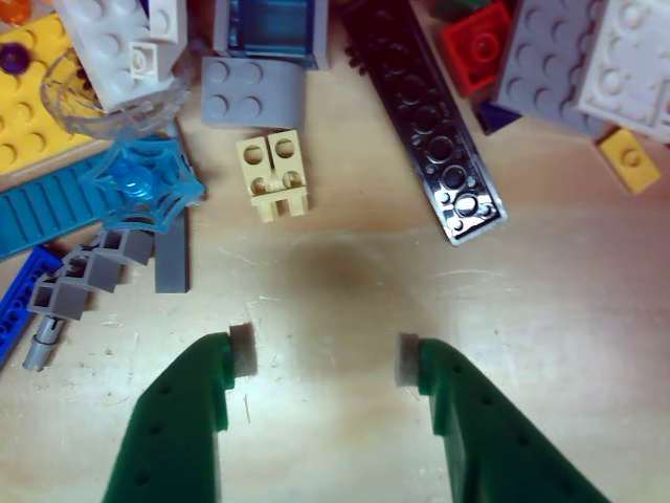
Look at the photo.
**Question:** How much distance separates the camera from the black holed beam @ 434,136, in inches? Leave out the unit.
**Answer:** 5

**Question:** Check: the small tan Lego @ 274,172 nearer than 11 inches to camera? Answer yes or no.
**Answer:** yes

**Question:** Distance of point 608,319 from the lens, in inches? Leave out the unit.
**Answer:** 6

**Question:** Using depth, how far is point 446,246 from point 608,319, in inches? Leave out the unit.
**Answer:** 3

**Question:** At what distance from the camera does point 446,246 appear, in inches? Leave out the unit.
**Answer:** 6

**Question:** camera to point 39,428 distance pls
Use inches. Leave out the unit.
**Answer:** 6

